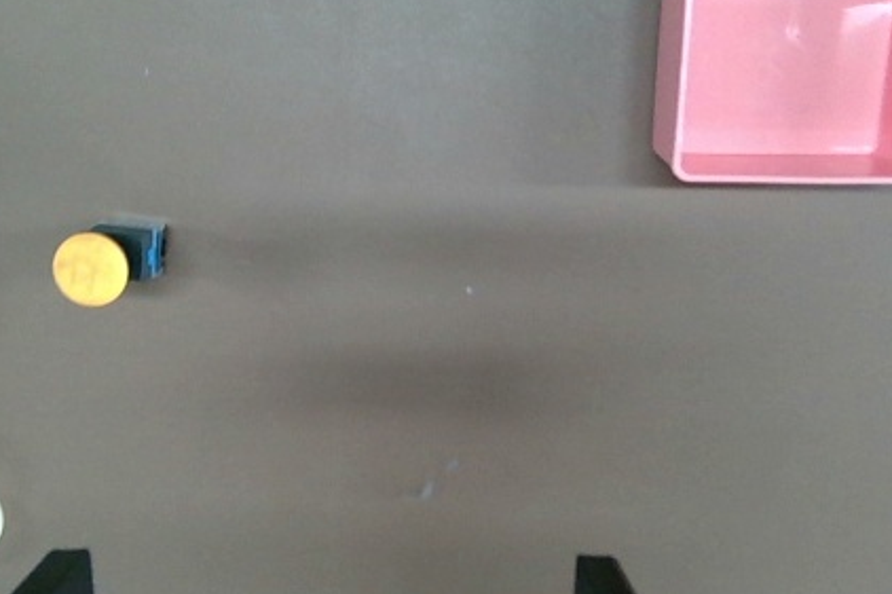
Q: Let's figure out how wide the yellow cap at (87, 263) is. Answer in cm. Number only.
A: 3.9
Q: How far is the yellow cap at (87, 263) from the pink box at (810, 68), in cm? Number only.
A: 41.2
